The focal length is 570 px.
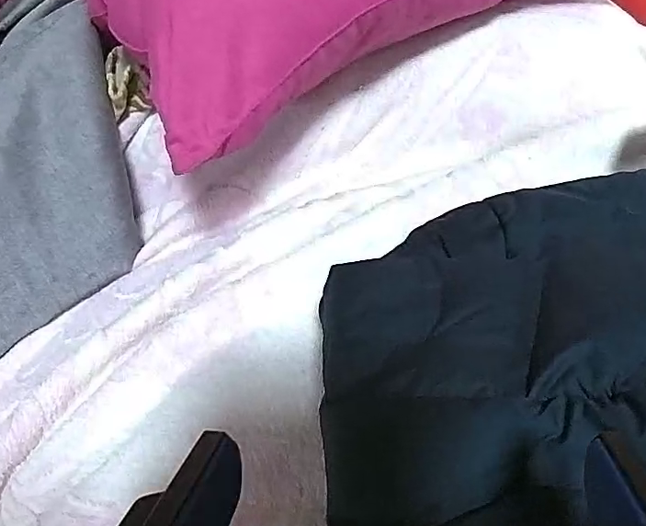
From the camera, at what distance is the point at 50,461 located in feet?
0.853

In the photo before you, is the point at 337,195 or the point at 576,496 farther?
the point at 337,195

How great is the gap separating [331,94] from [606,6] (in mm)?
259

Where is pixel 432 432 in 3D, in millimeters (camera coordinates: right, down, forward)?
(33, 52, 164)

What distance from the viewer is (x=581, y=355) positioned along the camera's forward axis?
165 millimetres

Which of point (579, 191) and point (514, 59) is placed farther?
point (514, 59)

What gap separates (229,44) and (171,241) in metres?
0.159

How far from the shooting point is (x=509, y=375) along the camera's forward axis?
0.563 ft

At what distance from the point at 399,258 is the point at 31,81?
37.3 centimetres

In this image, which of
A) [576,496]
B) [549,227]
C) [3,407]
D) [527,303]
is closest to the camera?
[576,496]

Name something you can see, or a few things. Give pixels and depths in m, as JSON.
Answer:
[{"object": "white blanket", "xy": [409, 139], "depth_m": 0.391}]

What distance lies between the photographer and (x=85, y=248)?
0.384 metres

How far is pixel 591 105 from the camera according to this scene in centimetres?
36.6

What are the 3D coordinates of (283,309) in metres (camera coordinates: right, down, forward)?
(-0.020, 0.023, 0.288)

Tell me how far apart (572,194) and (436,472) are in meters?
0.169

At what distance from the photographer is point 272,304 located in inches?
11.45

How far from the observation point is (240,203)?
408 millimetres

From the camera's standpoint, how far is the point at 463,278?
0.728 ft
